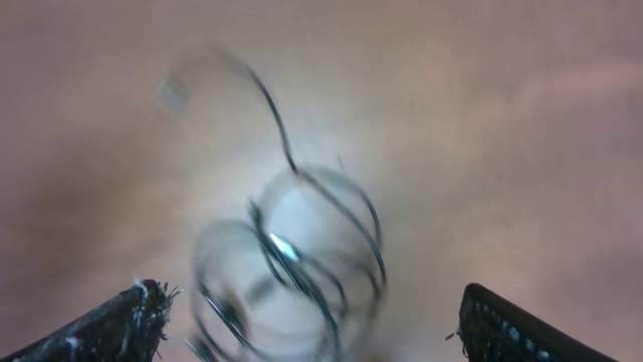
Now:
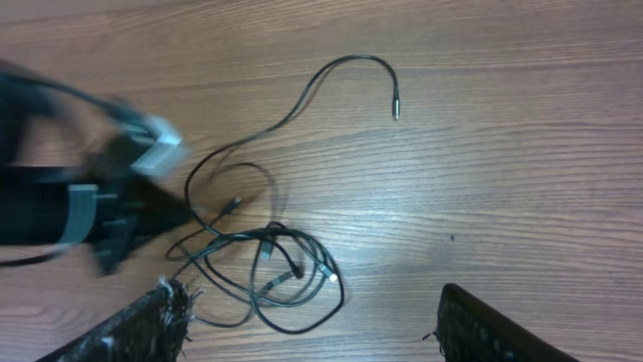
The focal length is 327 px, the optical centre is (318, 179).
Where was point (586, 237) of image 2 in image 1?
[454, 119]
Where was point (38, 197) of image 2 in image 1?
out of view
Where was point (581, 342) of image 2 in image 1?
[471, 214]
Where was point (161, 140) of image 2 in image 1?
moved
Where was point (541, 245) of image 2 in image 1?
[419, 137]
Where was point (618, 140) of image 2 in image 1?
[457, 24]
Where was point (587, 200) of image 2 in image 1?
[446, 85]
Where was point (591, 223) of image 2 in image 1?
[454, 105]
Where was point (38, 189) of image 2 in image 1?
moved
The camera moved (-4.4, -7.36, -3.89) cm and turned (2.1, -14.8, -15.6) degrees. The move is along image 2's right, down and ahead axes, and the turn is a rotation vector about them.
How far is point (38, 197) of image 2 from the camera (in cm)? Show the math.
Match in image 1: out of view, so can't triangulate
Depth by eye ≈ 22.9 cm
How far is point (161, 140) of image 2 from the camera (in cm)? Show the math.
Match in image 1: it moved, so can't triangulate
Depth by eye ≈ 26.8 cm
